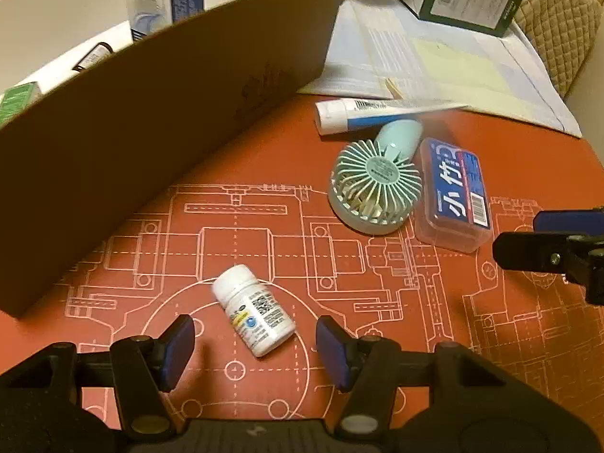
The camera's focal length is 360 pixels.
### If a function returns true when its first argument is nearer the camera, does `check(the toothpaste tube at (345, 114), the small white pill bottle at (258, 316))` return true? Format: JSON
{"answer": "no"}

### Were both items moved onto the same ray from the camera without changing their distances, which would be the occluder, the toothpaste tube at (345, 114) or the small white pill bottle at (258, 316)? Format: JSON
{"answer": "the small white pill bottle"}

